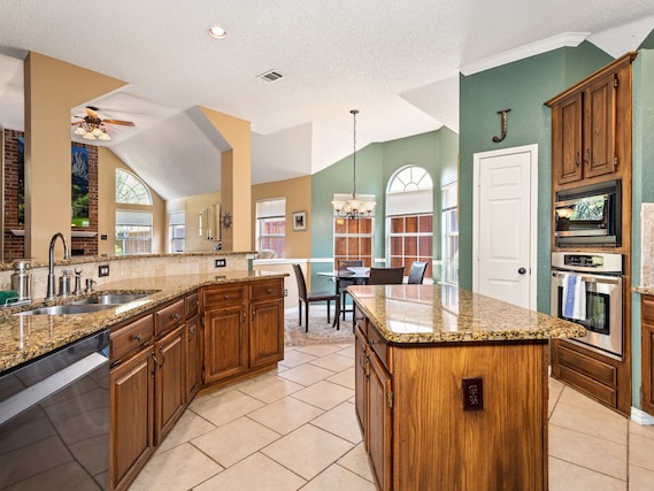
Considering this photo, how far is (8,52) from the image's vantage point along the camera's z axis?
330cm

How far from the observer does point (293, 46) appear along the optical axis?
3244mm

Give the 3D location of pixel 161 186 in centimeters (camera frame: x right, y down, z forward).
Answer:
(-385, -137, 900)

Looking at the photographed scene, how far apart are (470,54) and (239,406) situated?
349cm

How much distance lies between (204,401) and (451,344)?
213 centimetres

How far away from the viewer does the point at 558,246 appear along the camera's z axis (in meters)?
3.07

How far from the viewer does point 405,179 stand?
22.6 ft

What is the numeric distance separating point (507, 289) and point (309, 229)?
409 cm

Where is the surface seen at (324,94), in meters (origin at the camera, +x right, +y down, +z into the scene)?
(-0.02, -1.73, 4.37)

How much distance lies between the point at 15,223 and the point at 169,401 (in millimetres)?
6342

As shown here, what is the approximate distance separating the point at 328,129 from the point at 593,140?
3.87 m

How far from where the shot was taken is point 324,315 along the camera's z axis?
6.09 meters

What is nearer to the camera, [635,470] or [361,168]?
[635,470]

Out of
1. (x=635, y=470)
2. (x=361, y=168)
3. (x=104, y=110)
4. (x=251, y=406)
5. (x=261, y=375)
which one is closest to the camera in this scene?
(x=635, y=470)

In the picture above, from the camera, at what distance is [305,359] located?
3809mm

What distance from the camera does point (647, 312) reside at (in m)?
2.31

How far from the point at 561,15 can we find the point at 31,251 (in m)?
4.62

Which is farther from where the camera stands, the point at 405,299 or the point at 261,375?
the point at 261,375

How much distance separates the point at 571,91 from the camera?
9.47 ft

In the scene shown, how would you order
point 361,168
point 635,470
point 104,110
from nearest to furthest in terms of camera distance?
point 635,470 < point 104,110 < point 361,168

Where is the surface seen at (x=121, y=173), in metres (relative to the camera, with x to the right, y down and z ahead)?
(-4.61, -1.62, 8.69)

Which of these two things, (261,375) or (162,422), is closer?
(162,422)

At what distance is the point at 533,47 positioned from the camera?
10.5 ft
